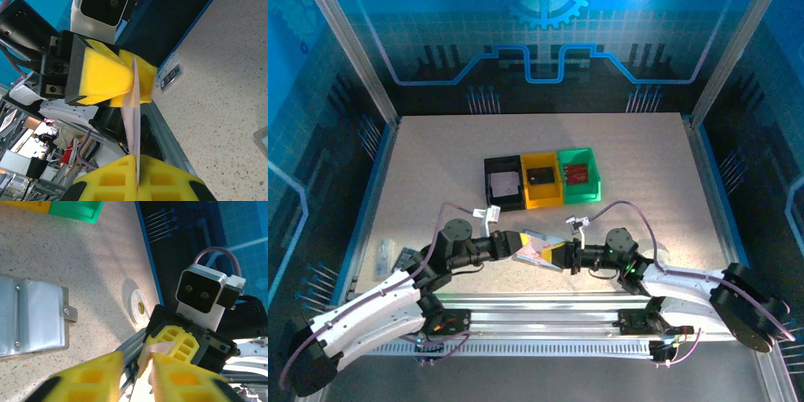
Q: In the actual world, the card holder at x=31, y=314 is how far from the white tape roll at x=138, y=308?
[a] 57.7 cm
[b] 33.3 cm
A: b
Q: The white tape roll at x=138, y=308 closer than the card holder at x=31, y=314?
[a] No
[b] Yes
A: a
Q: Which object, the spot at x=49, y=352 or the spot at x=215, y=278, has more distance to the camera?
[a] the spot at x=215, y=278
[b] the spot at x=49, y=352
A: b
Q: How far is the spot at x=194, y=269 located from the spot at x=13, y=262?
[a] 23.5 cm
[b] 11.5 cm
A: a
